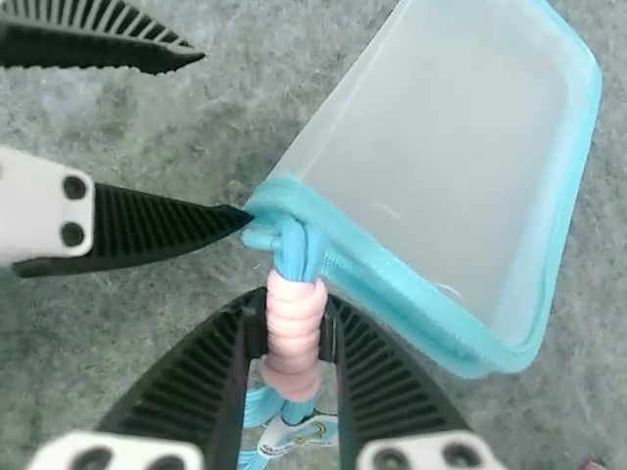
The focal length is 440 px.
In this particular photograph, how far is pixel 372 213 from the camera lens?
0.247m

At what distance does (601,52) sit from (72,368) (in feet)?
1.220

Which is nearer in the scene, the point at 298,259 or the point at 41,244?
the point at 41,244

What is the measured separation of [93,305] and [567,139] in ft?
0.943

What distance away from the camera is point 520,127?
0.275m

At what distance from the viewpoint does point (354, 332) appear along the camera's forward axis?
0.114 m

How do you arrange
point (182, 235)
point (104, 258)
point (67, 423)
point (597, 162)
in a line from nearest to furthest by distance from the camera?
point (104, 258), point (182, 235), point (67, 423), point (597, 162)

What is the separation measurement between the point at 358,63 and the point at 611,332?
217mm

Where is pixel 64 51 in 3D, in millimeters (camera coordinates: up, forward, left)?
(53, 128, 75)

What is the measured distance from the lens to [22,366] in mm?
215

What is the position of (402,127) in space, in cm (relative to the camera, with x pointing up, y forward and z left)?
(6.3, 25.9, -4.6)

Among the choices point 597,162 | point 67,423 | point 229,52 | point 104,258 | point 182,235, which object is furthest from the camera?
point 597,162

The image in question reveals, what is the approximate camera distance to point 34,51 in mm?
121

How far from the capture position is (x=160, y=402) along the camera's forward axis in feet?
0.280

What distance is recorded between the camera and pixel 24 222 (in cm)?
10.1

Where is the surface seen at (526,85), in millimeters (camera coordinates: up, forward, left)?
(95, 281, -129)

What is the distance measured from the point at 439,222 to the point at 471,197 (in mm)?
26

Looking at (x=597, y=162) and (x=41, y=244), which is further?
(x=597, y=162)

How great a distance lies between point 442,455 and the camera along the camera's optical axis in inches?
2.90

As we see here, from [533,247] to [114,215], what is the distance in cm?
22.4

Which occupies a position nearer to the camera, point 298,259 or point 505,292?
point 298,259

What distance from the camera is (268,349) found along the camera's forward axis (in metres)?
0.128

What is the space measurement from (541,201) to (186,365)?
239 mm
